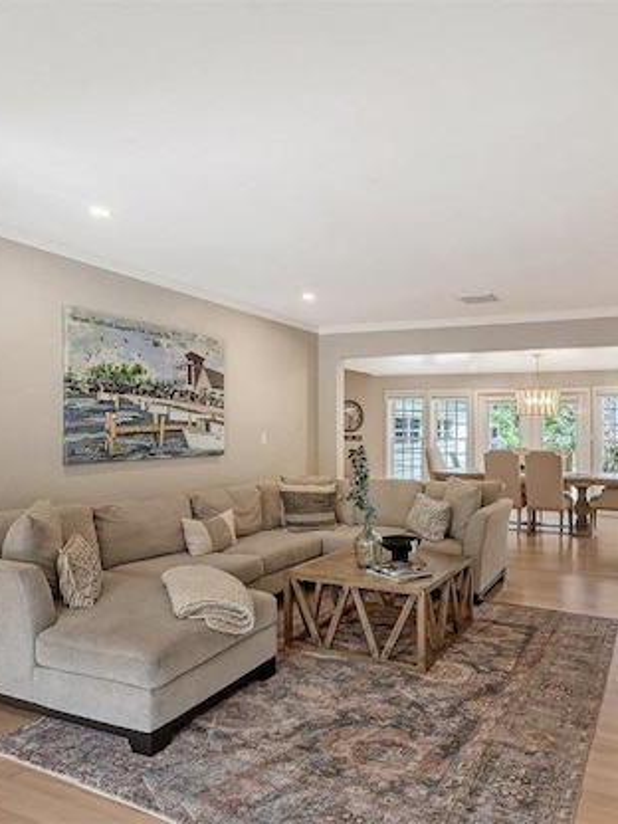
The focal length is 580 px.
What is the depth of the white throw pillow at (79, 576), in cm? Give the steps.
Edge pixels: (75, 533), (86, 609)
Physical size ≈ 38.8 cm
Apparent size = √((86 - 75)² + (609 - 533)²) = 77 px
Distance from the camera = focal length · physical size / apparent size = 580 · 38.8 / 77 = 292.3 cm
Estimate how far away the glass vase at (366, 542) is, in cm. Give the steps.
Edge pixels: (368, 522), (368, 568)
Physical size ≈ 28.9 cm
Apparent size = 568 - 522 = 46 px
Distance from the camera = focal length · physical size / apparent size = 580 · 28.9 / 46 = 364.4 cm
